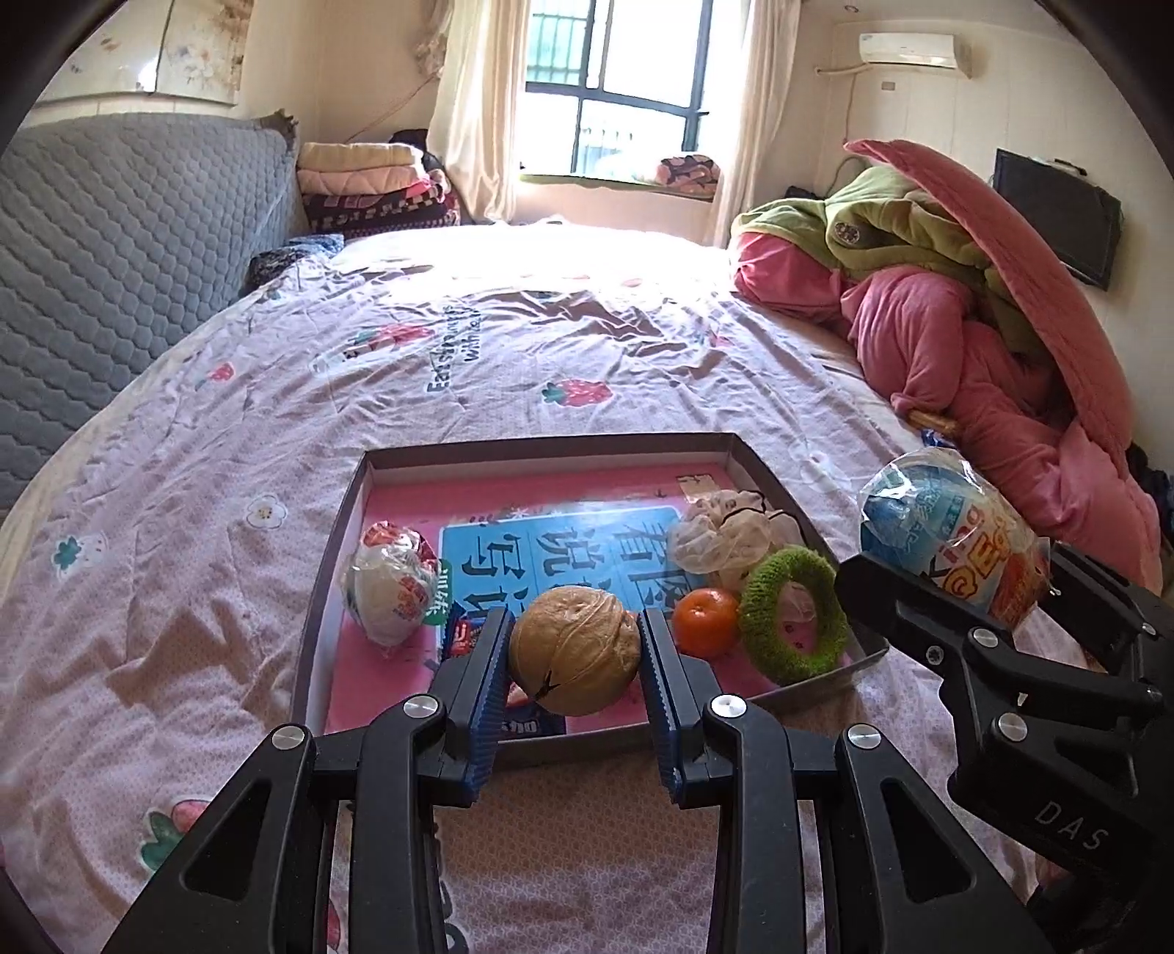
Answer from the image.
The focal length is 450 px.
[INFO] more remote of the crumpled white plastic bag and the walnut: The crumpled white plastic bag.
[INFO] more remote of the mandarin and the blue panel: The blue panel.
[INFO] more remote of the bedspread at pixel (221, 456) and the shallow cardboard tray: The bedspread.
